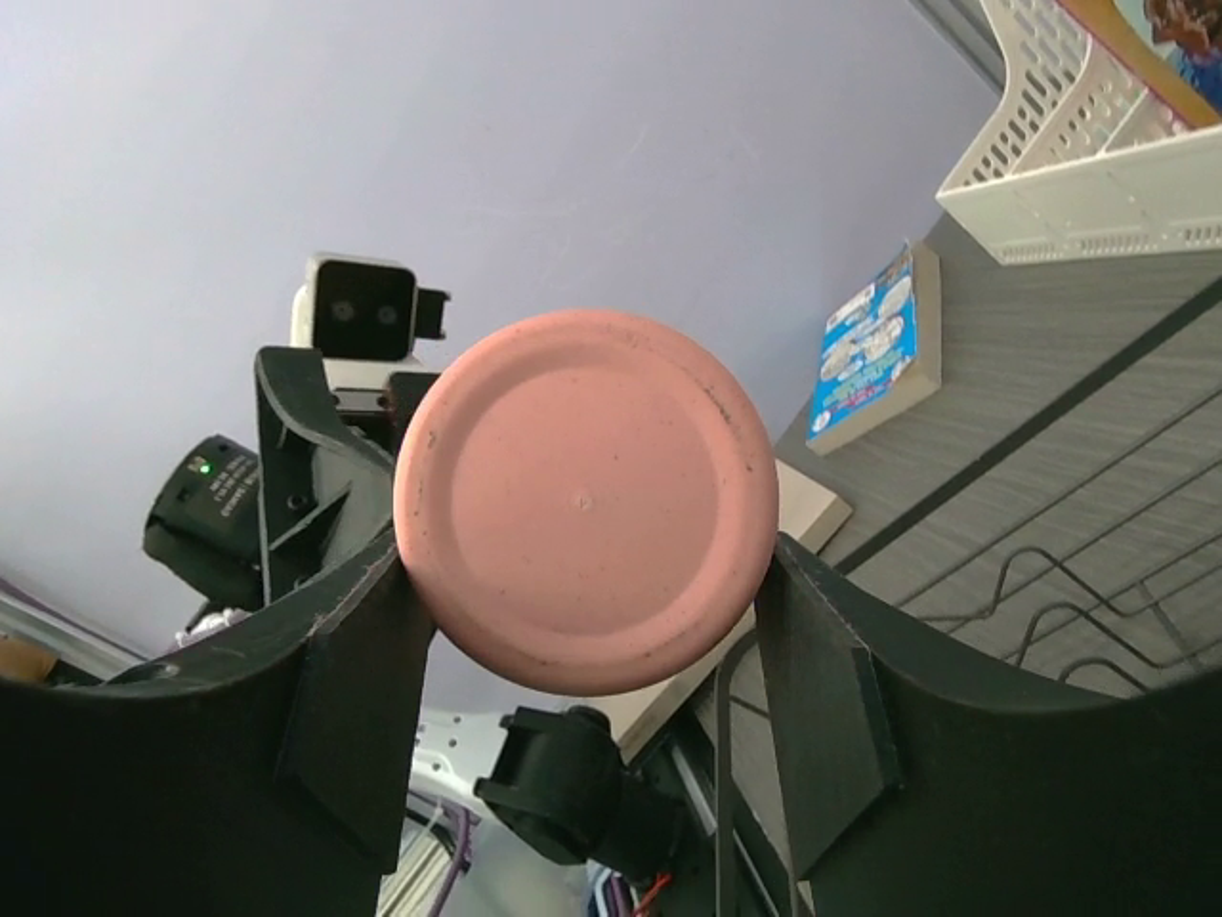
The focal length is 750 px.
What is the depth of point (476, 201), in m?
0.715
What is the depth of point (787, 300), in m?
0.791
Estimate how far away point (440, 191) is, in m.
0.707
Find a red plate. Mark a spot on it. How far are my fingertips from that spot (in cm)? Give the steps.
Where the fingertips would meet: pixel (599, 548), depth ≈ 14.9 cm
Red plate: pixel (587, 472), depth ≈ 11.5 cm
Ahead = object depth - fingertip depth = 11.5 - 14.9 = -3.4 cm
Right of the fingertips ≈ -0.1 cm
Down from the fingertips ≈ -1.6 cm
Distance = √(ahead² + right² + down²) = √((-3.4)² + (-0.1)² + (-1.6)²) = 3.8 cm
